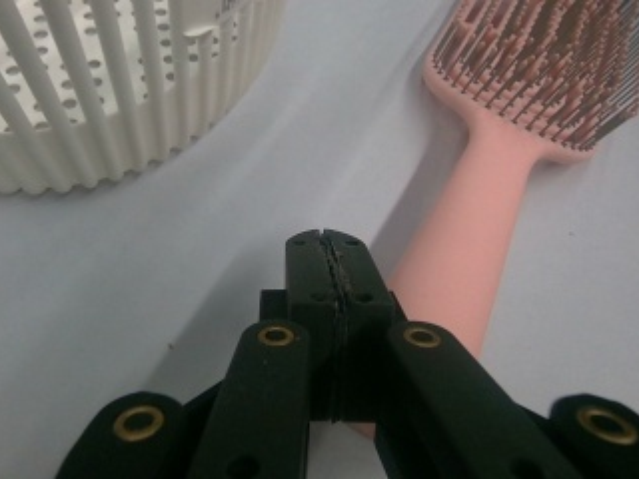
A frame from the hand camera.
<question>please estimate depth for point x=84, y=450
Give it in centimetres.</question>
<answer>From the viewpoint of this photo, point x=84, y=450 is 5 centimetres away.</answer>
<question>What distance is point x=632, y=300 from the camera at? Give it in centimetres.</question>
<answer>Point x=632, y=300 is at a depth of 15 centimetres.</answer>
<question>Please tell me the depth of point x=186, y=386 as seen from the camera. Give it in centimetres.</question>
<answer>The photo places point x=186, y=386 at a depth of 11 centimetres.</answer>
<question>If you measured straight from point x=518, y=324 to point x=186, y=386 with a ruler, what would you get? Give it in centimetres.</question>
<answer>Point x=518, y=324 and point x=186, y=386 sit about 10 centimetres from each other.</answer>
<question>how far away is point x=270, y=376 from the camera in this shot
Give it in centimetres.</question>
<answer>From the lens, point x=270, y=376 is about 6 centimetres away.</answer>
